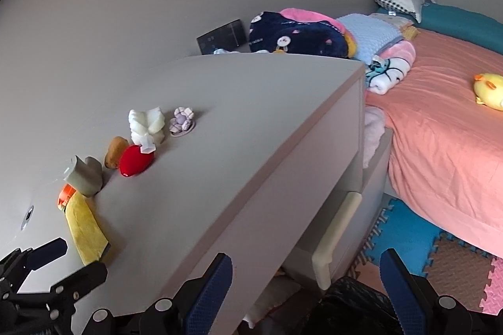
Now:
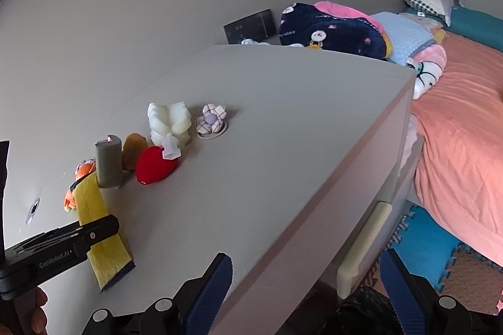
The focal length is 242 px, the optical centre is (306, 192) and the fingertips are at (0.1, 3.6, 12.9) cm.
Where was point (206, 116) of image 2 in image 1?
[177, 118]
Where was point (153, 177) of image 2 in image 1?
[134, 169]
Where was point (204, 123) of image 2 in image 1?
[175, 123]
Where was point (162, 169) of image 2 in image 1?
[141, 163]
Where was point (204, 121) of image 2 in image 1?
[175, 122]
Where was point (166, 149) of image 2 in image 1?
[144, 145]
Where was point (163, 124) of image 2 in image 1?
[141, 126]
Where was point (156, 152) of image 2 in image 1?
[135, 149]
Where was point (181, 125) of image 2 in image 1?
[156, 125]
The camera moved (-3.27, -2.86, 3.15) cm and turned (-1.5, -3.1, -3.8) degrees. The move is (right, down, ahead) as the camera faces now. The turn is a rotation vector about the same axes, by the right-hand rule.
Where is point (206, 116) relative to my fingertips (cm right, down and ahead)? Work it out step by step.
Match in image 1: (177, 118)
Lens distortion: too large to triangulate
Depth ≈ 24.1 cm
Right of the camera ≈ -10.9 cm
Down from the camera ≈ -8.3 cm
From the fingertips = (right, down, depth) − fingertips = (-10.9, -8.3, 24.1) − (0.1, 3.6, 12.9) = (-11.0, -11.9, 11.2) cm
Between the fingers? no
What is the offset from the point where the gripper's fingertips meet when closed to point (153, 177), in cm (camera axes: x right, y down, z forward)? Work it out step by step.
Match in image 1: (134, 169)
Lens distortion: too large to triangulate
Depth ≈ 20.2 cm
Right of the camera ≈ -14.9 cm
Down from the camera ≈ -1.5 cm
From the fingertips = (right, down, depth) − fingertips = (-14.9, -1.5, 20.2) − (0.1, 3.6, 12.9) = (-15.0, -5.1, 7.3) cm
Between the fingers? no
